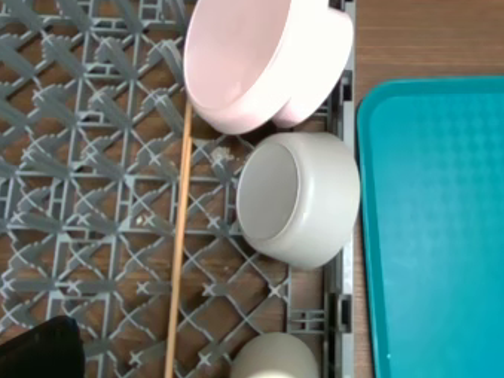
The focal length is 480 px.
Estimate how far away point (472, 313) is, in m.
0.48
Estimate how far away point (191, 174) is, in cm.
47.1
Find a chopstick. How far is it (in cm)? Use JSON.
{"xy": [188, 142], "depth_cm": 47.1}
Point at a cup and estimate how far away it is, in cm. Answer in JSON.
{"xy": [301, 186], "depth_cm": 36.2}
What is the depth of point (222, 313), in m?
0.45
